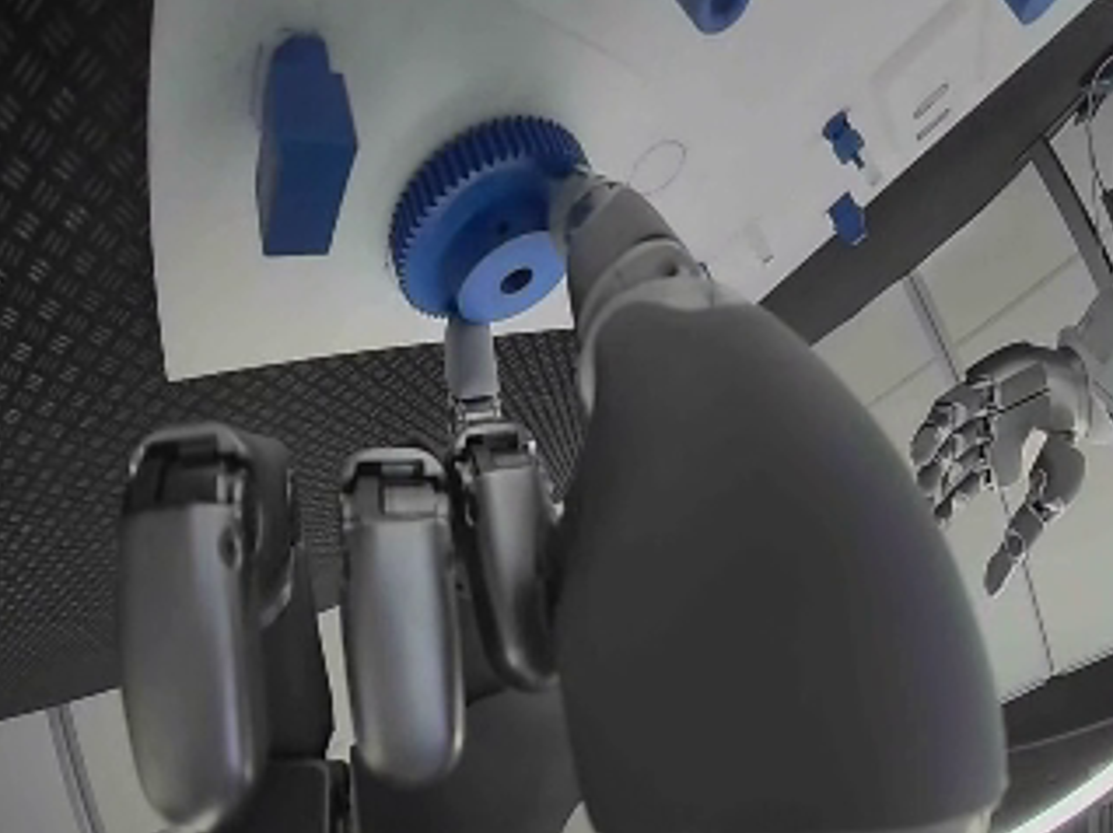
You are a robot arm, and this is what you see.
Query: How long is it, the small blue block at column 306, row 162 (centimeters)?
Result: 3.3 cm.
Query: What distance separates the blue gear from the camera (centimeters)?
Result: 11.5 cm.
